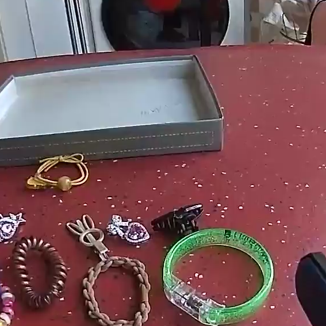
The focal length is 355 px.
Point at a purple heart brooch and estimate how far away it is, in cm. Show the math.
Pixel: (130, 230)
Edges: (107, 224), (149, 238)
Size in pixels = √((149 − 107)² + (238 − 224)²) = 44 px
Physical size ≈ 3.3 cm
Distance from the camera = focal length × physical size ÷ size in pixels = 355 × 3.3 ÷ 44 = 26.6 cm
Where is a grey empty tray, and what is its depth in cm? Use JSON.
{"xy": [92, 150], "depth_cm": 35.8}
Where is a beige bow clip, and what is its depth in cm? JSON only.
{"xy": [89, 236], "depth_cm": 27.2}
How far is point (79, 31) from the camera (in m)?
1.155
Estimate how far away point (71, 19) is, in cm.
112.8
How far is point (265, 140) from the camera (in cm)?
37.0
